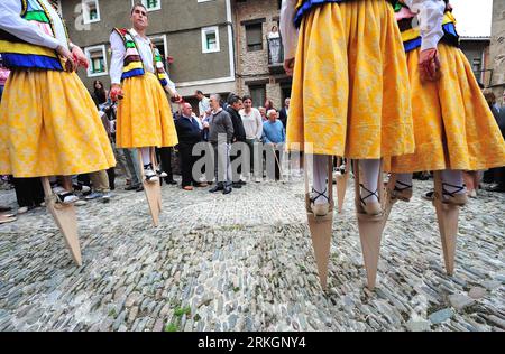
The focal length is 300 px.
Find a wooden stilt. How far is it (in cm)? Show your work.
Position in the image: (321, 227)
Opposite edges: (323, 289), (328, 157)
Span in pixels = sqrt((328 - 323)^2 + (289 - 157)^2) = 132 px
True span ≈ 79.3 cm
Distance = focal length * true span / span in pixels = 300 * 79.3 / 132 = 180.2 cm
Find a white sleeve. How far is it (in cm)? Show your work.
Position in the image: (117, 58)
Opposite edges: (116, 33), (116, 83)
Span in pixels = 83 - 33 = 50 px
True span ≈ 47.7 cm
Distance = focal length * true span / span in pixels = 300 * 47.7 / 50 = 286.2 cm
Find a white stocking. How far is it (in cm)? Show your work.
Position in the image: (321, 177)
Opposite edges: (320, 155), (321, 203)
Span in pixels = sqrt((321 - 320)^2 + (203 - 155)^2) = 48 px
True span ≈ 28.5 cm
Distance = focal length * true span / span in pixels = 300 * 28.5 / 48 = 178.1 cm
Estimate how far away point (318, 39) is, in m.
1.644
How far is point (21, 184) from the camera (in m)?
4.012
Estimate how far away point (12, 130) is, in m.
2.071
